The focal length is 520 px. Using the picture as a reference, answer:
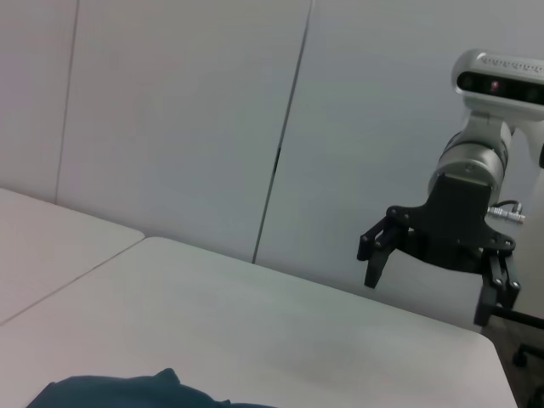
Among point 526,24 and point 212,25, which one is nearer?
point 526,24

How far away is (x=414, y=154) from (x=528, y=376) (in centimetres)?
163.8

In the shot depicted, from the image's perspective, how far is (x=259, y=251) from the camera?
897mm

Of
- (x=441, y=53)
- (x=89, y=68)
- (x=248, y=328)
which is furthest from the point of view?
(x=89, y=68)

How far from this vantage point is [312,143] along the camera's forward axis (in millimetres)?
835

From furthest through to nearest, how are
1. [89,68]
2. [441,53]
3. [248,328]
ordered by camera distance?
1. [89,68]
2. [441,53]
3. [248,328]

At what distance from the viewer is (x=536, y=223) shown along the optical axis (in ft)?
6.777

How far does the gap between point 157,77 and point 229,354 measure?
0.485 metres

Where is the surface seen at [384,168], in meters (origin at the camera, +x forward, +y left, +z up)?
(0.818, -0.186, 0.061)

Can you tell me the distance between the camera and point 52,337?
569mm

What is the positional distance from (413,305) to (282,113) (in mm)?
381

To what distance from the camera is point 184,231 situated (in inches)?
36.10

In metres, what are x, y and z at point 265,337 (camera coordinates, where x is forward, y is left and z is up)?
(0.658, 0.001, -0.166)

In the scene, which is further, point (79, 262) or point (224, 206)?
point (224, 206)

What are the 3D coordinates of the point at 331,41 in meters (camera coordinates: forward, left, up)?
(0.792, -0.098, 0.253)

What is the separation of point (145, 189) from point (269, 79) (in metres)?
0.292

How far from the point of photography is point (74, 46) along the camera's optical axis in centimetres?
88.3

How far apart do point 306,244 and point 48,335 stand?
0.440 metres

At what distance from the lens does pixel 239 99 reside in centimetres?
84.3

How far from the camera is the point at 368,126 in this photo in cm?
80.9

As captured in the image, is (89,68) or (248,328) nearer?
(248,328)

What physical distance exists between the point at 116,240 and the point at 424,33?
576 mm

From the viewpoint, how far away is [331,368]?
624mm
